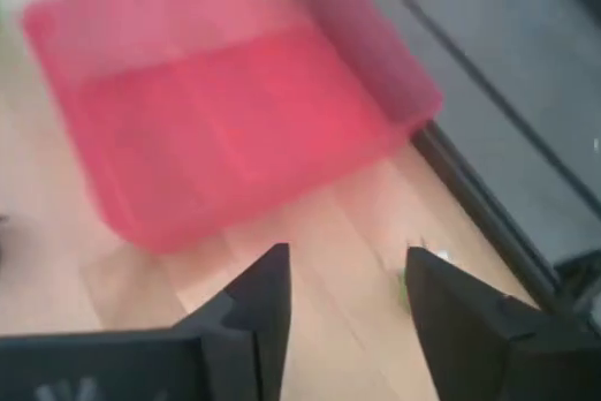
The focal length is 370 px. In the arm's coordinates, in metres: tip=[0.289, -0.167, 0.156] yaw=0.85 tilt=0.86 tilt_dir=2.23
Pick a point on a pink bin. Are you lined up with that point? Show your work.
Pink bin: pixel (231, 98)
Spot straight below the gripper: (280, 342)
Error right in the image: about -0.054 m
Error up in the image: about 0.202 m
Image right, in the arm's axes = (cos(yaw), sin(yaw)) = (cos(0.85), sin(0.85)) = (0.660, 0.751)
Image up, in the arm's axes = (-sin(yaw), cos(yaw)) = (-0.751, 0.660)
Move = error right * image right + error up * image up = -0.054 * (0.660, 0.751) + 0.202 * (-0.751, 0.660) = (-0.187, 0.093) m
Target = tip + move = (0.289, -0.167) + (-0.187, 0.093) = (0.102, -0.074) m
Distance to move = sqrt((-0.187)^2 + 0.093^2) = 0.209 m
Lined up (within 0.02 m)? 0.209 >= 0.02, so no
